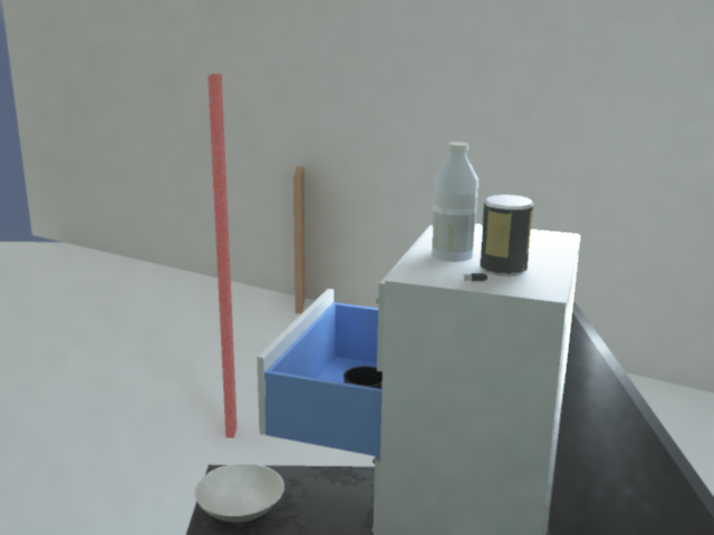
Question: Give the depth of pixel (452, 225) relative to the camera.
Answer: 1.22 metres.

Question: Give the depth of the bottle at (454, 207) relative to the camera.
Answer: 1.21 metres.

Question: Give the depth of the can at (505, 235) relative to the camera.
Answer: 1.15 metres.

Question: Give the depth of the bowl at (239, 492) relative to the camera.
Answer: 1.68 metres.

